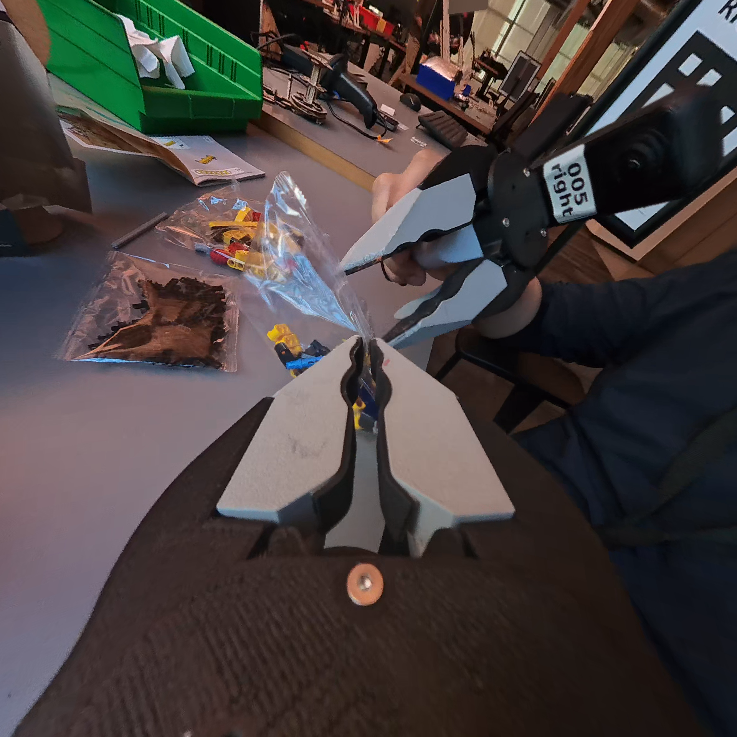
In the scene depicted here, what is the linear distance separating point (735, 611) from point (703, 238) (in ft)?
20.569

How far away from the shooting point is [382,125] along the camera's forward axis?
31.87 inches

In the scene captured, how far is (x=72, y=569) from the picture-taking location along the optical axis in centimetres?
13.6

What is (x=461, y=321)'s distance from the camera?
0.182 m

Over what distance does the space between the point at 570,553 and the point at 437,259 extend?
18.8 cm

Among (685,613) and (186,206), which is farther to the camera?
(186,206)

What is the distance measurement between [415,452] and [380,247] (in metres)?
0.109

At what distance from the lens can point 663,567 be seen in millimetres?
214

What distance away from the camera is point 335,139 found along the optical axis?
0.587 m

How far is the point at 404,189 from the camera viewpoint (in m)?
0.208

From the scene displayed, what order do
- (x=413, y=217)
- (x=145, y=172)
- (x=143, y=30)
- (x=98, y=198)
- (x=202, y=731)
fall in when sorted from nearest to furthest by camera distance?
(x=202, y=731), (x=413, y=217), (x=98, y=198), (x=145, y=172), (x=143, y=30)

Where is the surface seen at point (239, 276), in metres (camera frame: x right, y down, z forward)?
(-0.123, -0.088, 0.294)

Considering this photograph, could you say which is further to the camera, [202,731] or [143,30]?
[143,30]

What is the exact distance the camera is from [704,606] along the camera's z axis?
19.0 centimetres

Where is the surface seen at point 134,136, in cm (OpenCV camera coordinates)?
(-20.7, -20.6, 27.4)

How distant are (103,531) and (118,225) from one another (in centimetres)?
25.8

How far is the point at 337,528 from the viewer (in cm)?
18.8
